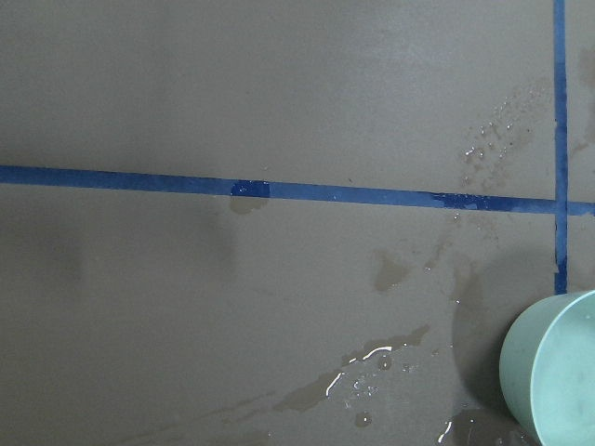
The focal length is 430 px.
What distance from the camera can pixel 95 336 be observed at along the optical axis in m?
0.24

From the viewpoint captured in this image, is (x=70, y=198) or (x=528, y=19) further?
(x=528, y=19)

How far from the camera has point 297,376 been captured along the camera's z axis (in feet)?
0.86

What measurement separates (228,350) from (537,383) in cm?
20.2

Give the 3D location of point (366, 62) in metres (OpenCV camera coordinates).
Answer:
(0.044, -0.104, 0.277)

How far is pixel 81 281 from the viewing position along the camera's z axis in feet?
0.78

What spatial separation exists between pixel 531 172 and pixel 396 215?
0.10 metres

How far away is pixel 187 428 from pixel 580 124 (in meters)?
0.33

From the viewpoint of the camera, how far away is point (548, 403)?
282 millimetres

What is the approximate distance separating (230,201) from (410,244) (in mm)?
118

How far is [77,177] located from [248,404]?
0.16 meters

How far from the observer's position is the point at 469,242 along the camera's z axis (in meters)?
0.29

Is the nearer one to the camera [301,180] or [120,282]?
[120,282]

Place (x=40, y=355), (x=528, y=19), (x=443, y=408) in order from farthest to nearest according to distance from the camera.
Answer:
(x=528, y=19) → (x=443, y=408) → (x=40, y=355)

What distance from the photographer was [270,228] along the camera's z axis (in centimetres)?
26.1

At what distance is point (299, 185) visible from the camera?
10.46 inches

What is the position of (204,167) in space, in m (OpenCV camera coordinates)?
(-0.055, -0.034, 0.254)

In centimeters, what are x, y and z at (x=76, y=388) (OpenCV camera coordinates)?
(-12.1, 8.9, 23.6)

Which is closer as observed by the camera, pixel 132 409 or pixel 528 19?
pixel 132 409

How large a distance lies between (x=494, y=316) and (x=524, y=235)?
60mm

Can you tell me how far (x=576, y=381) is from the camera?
0.943 ft

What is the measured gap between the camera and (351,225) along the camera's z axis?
0.891 feet

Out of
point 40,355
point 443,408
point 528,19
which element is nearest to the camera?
point 40,355
